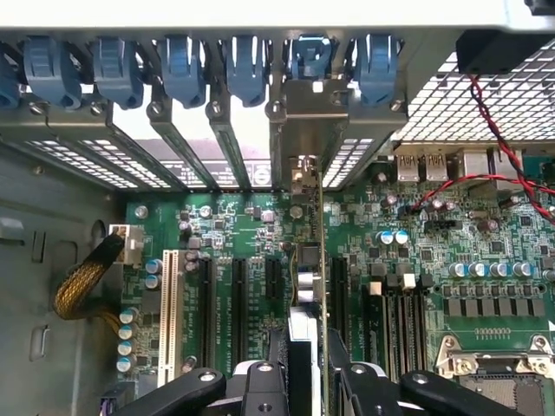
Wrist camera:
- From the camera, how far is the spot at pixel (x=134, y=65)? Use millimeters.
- 107 mm or so.
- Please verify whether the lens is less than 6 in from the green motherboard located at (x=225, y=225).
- No
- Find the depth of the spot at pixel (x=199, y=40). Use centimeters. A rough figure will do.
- It's about 10 cm away.
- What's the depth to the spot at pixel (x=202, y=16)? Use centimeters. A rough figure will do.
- The camera is 8 cm from the spot at pixel (x=202, y=16).
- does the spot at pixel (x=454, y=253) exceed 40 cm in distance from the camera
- No
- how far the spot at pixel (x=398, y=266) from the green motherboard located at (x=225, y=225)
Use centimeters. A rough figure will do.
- Roughly 11 cm.
